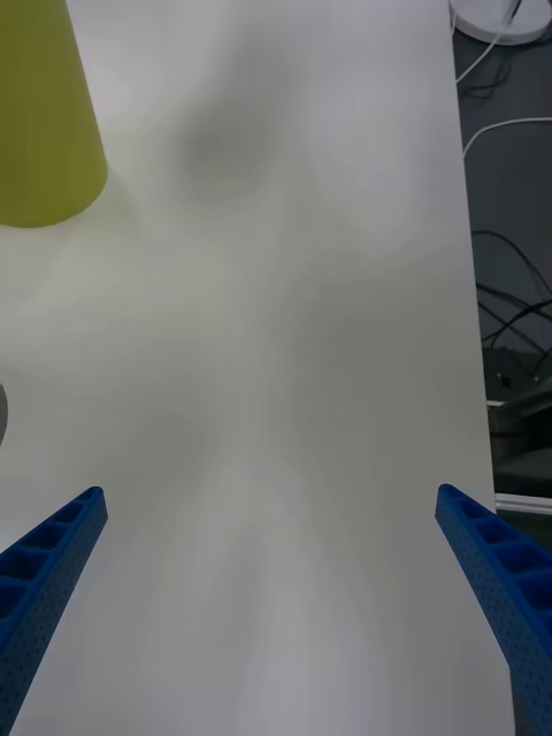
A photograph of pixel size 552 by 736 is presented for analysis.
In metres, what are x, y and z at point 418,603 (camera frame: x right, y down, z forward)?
(0.113, 0.183, 0.353)

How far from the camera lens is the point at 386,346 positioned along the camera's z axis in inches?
17.83

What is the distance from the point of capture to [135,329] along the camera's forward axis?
449 millimetres

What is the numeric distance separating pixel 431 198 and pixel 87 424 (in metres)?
0.46

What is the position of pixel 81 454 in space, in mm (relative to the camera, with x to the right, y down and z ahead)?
(-168, 74, 391)

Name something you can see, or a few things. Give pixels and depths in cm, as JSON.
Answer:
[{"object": "green bin", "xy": [39, 116], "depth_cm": 40.1}]

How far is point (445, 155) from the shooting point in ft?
1.91

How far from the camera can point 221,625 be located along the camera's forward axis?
340 millimetres

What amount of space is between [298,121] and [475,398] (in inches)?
16.81

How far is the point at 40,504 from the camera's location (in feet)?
1.22

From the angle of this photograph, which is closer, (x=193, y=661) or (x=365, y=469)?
(x=193, y=661)

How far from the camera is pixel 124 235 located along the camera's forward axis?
501mm

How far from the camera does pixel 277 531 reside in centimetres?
37.1

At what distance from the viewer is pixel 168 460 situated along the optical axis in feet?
1.29

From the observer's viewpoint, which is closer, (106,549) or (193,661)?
(193,661)

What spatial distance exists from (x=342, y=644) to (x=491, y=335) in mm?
1197

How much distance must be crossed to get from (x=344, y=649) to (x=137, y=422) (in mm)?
249

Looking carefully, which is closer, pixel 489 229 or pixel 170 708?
pixel 170 708
